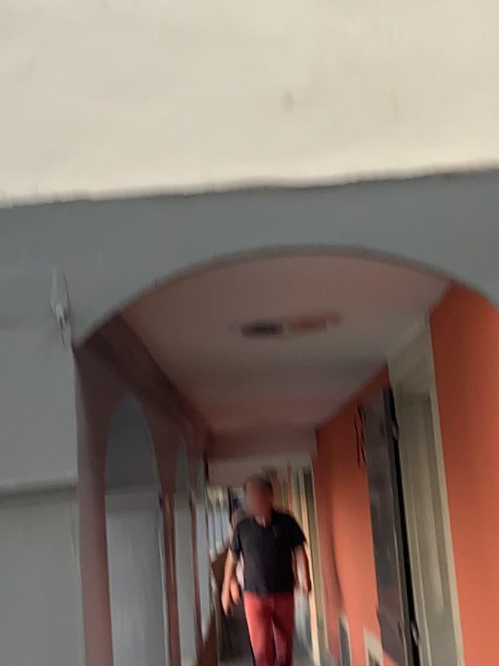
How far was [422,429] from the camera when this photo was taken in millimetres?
4757

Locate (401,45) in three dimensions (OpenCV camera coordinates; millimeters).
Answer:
(382, -723, 2850)

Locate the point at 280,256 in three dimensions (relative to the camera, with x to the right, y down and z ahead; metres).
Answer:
(0.08, -0.19, 2.84)

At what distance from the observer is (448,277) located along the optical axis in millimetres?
2852

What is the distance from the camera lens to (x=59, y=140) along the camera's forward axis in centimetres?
283

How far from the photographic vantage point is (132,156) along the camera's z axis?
2827 mm

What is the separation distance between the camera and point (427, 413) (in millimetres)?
4689

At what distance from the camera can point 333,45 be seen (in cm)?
285

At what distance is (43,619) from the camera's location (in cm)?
268

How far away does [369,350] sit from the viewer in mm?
4814

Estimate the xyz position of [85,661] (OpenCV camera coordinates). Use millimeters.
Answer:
(-396, 793, 2695)

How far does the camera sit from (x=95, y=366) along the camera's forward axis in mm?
3154
